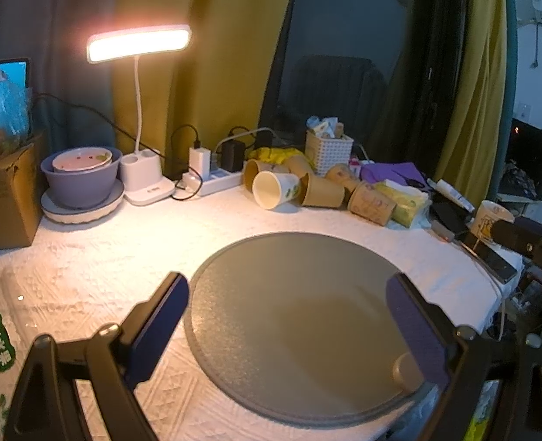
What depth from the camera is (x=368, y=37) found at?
0.807m

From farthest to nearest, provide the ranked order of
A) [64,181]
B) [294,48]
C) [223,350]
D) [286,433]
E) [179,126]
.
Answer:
1. [294,48]
2. [179,126]
3. [64,181]
4. [223,350]
5. [286,433]

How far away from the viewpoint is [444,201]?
0.575 metres

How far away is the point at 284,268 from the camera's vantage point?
0.373 m

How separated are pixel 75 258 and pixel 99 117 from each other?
28.3 centimetres

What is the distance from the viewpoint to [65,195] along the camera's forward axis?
361mm

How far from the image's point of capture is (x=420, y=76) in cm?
99.1

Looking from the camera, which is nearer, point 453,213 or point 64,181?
point 64,181

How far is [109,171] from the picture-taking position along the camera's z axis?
1.296 ft

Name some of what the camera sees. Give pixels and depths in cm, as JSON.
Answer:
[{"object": "mat", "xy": [296, 315], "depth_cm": 30.1}]

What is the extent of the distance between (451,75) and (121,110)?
134.2 cm

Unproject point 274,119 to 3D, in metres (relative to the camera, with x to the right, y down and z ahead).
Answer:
(0.008, -0.278, 0.701)

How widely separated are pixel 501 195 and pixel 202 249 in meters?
1.347

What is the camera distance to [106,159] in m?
0.434

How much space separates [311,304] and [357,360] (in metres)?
0.093

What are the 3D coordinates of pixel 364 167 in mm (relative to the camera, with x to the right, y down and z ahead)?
(255, -142, 688)

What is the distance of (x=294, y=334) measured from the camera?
276mm

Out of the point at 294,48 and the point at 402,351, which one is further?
the point at 294,48
